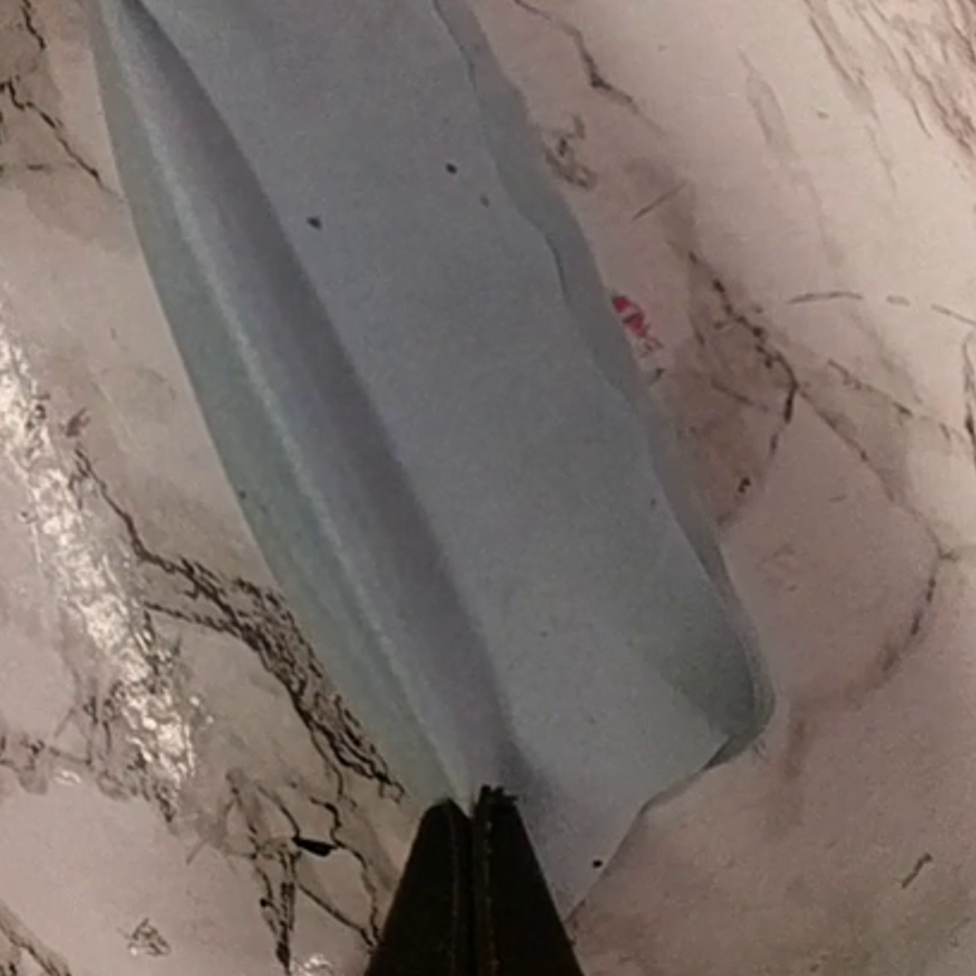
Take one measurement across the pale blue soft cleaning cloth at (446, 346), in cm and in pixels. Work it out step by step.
Actual size ≈ 5.5 cm
Opposite edges: (219, 447), (598, 280)
Apparent size = √((598 − 219)² + (447 − 280)²) = 414 px
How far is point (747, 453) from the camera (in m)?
0.12
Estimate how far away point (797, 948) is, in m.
0.12
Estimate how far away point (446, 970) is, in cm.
6.1
